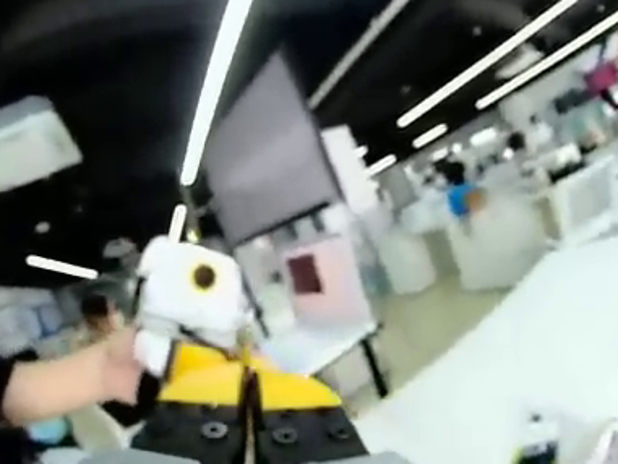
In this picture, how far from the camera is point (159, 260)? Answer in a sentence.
It's roughly 25 centimetres from the lens.
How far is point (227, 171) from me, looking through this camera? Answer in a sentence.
The camera is 103 centimetres from point (227, 171).
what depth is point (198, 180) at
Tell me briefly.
462 centimetres, roughly.
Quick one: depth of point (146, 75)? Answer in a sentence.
Its depth is about 234 centimetres.
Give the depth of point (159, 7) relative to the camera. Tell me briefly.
Depth: 177 centimetres.
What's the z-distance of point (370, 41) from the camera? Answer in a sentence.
Its depth is about 302 centimetres.
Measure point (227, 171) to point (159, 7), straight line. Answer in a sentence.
It's about 165 centimetres.
